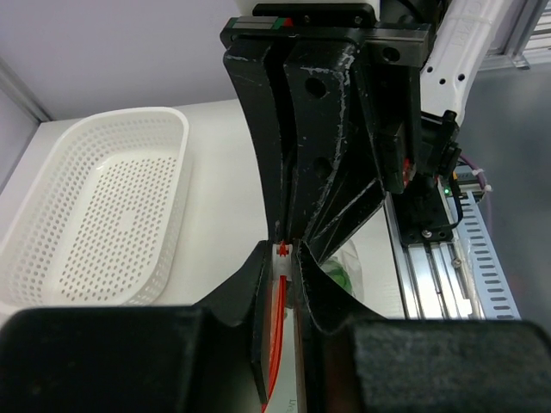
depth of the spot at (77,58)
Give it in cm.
66.2
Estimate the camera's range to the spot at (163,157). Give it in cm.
62.2
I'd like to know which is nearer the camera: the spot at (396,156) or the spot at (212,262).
spot at (396,156)
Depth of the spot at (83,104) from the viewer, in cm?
75.4
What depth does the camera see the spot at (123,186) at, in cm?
59.7
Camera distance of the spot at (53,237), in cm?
52.9
